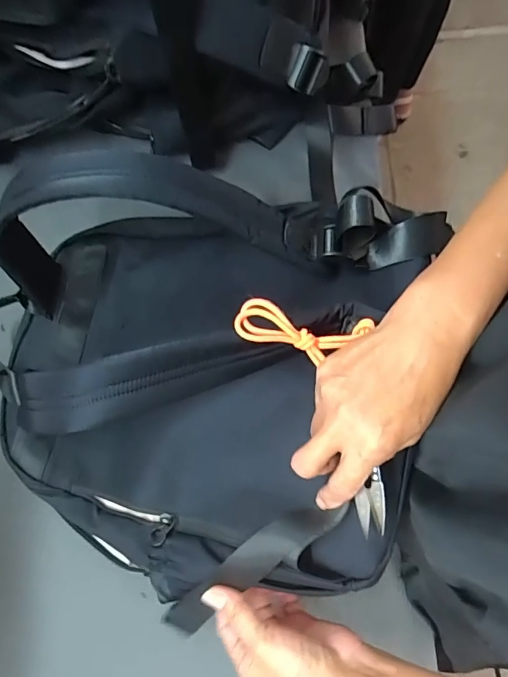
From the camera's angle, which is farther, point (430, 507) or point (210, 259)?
point (210, 259)

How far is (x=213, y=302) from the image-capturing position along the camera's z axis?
0.414 meters

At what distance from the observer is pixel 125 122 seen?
0.533 meters

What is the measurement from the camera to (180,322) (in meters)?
0.427

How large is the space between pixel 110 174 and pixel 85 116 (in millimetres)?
224

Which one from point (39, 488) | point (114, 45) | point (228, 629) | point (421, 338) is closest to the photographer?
point (421, 338)

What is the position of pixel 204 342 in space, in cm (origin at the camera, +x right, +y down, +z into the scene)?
(-3.4, 0.6, 29.3)

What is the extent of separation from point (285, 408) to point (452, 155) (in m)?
1.491

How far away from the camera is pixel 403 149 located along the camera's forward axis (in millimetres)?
1535

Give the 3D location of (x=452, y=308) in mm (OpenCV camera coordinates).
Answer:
(110, -13, 258)

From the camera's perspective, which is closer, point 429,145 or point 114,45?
point 114,45

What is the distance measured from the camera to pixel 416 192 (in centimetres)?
155.5

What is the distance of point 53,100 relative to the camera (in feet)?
1.586

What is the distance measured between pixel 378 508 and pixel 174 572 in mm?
165

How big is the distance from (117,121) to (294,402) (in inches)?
15.61

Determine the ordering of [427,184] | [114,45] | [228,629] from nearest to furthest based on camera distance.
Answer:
[228,629]
[114,45]
[427,184]

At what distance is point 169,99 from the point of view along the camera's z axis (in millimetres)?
475

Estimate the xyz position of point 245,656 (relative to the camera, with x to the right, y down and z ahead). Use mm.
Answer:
(-7, 221, 273)

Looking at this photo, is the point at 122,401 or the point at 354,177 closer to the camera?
the point at 122,401

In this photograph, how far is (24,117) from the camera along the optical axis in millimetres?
494

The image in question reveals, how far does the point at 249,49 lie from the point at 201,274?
7.28 inches

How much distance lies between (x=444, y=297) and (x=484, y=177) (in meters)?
1.508

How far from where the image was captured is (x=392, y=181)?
153.1cm
